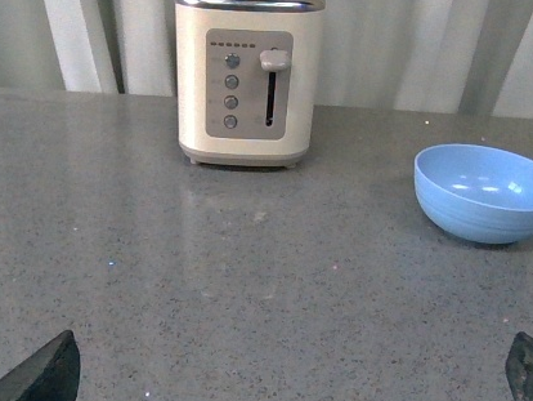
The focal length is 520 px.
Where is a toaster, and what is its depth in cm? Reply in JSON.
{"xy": [250, 68], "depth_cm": 50.9}
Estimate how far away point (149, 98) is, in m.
0.807
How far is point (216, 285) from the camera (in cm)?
40.4
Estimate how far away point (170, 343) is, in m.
0.348
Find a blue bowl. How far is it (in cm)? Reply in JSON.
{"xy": [492, 192], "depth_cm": 51.9}
